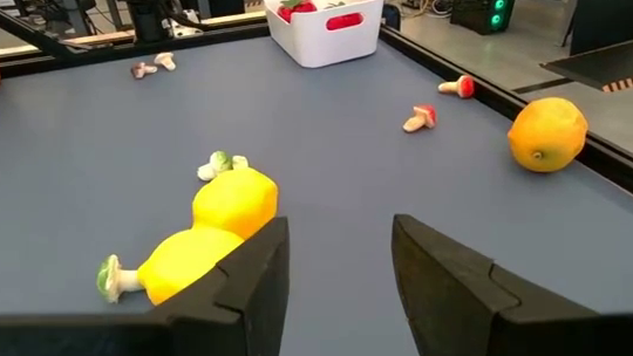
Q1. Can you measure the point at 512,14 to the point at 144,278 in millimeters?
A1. 4269 mm

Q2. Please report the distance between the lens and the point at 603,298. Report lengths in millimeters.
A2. 238 mm

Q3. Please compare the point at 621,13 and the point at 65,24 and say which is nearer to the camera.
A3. the point at 65,24

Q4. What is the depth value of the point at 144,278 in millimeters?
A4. 220 mm

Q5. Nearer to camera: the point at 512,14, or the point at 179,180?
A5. the point at 179,180

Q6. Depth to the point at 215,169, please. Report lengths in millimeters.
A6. 332 mm

